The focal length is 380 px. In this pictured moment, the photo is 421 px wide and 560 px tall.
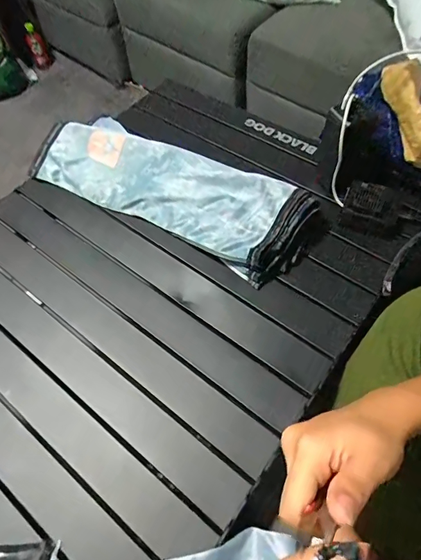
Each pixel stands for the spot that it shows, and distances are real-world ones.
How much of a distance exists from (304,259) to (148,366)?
265 mm

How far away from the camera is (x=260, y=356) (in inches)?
19.70

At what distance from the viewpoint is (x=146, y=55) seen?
4.378 feet

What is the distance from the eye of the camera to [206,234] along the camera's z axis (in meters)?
0.564

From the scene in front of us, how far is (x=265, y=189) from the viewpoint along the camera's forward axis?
0.581m

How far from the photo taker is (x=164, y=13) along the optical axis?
1135mm

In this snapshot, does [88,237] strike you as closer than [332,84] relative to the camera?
Yes

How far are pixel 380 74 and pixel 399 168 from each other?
140 mm

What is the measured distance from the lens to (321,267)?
0.555 m

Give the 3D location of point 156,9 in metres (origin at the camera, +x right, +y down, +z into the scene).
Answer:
(-0.162, -0.809, 1.149)

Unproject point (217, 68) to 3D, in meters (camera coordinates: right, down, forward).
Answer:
(0.020, -0.633, 1.147)

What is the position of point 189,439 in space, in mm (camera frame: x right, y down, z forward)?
(-25, 184, 441)

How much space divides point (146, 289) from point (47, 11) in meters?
1.501

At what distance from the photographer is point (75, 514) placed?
0.410m

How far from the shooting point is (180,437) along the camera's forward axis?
1.452 feet

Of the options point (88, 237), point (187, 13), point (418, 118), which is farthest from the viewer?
point (187, 13)

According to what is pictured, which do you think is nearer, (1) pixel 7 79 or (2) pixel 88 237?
(2) pixel 88 237

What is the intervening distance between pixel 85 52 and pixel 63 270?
134.5 cm

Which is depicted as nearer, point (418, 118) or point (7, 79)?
point (418, 118)

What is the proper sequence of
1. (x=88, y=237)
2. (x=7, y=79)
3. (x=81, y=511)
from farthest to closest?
(x=7, y=79), (x=88, y=237), (x=81, y=511)

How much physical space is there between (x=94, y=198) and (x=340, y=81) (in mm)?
655

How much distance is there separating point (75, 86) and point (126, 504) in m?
1.694

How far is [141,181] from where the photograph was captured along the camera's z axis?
63.4 centimetres
